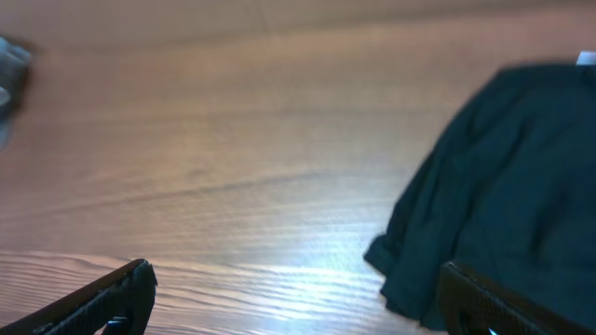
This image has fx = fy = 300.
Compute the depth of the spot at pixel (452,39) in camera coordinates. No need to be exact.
approximately 43 centimeters
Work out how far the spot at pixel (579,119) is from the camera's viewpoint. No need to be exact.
approximately 33 centimeters
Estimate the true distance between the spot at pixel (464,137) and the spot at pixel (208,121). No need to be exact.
approximately 34 centimeters
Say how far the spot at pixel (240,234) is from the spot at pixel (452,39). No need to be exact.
approximately 40 centimeters
